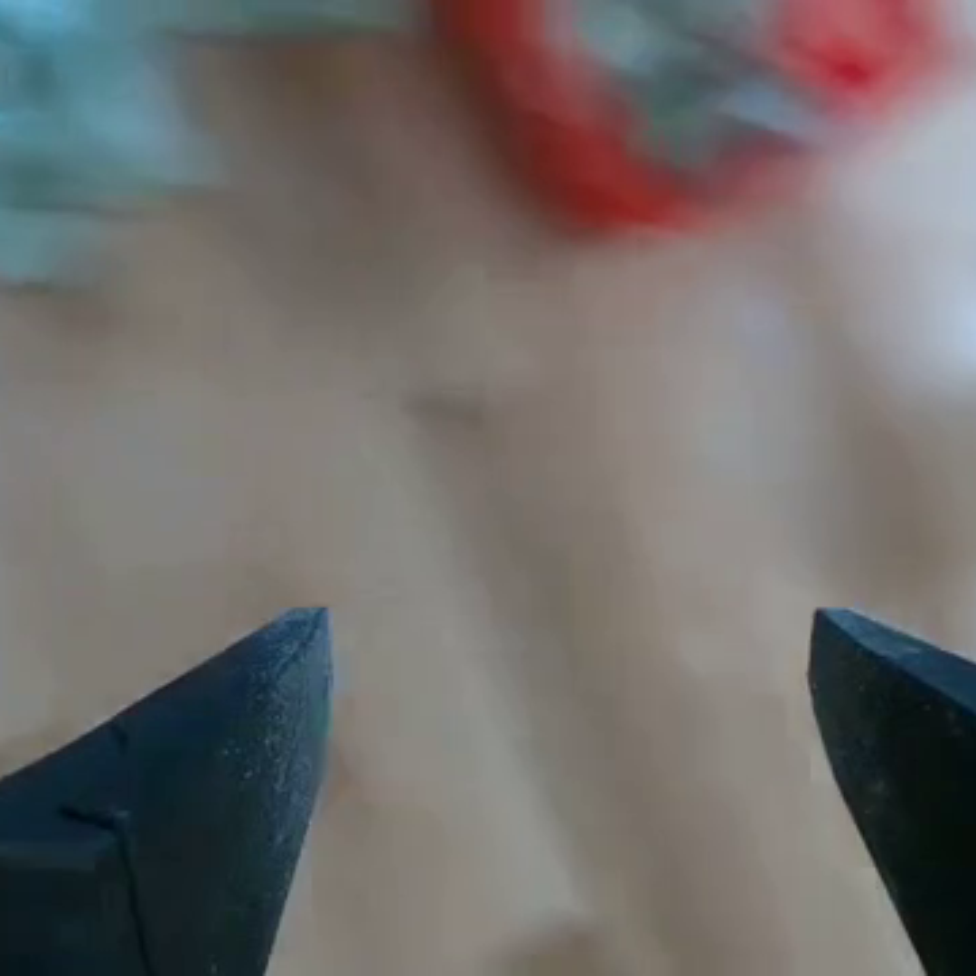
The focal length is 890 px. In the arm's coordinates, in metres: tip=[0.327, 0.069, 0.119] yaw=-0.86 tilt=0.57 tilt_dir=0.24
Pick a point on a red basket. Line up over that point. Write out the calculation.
Red basket: pixel (860, 50)
Spot straight below the gripper: (400, 630)
Offset right in the image ~ 0.124 m
Offset up in the image ~ 0.166 m
Image right, in the arm's axes = (cos(yaw), sin(yaw)) = (cos(-0.86), sin(-0.86)) = (0.652, -0.758)
Image up, in the arm's axes = (-sin(yaw), cos(yaw)) = (0.758, 0.652)
Move = offset right * image right + offset up * image up = 0.124 * (0.652, -0.758) + 0.166 * (0.758, 0.652) = (0.207, 0.014) m
Target = tip + move = (0.327, 0.069) + (0.207, 0.014) = (0.534, 0.083) m
Length of the move = sqrt(0.207**2 + 0.014**2) = 0.207 m
Lined up to begin with (within 0.02 m)? 0.207 >= 0.02, so no
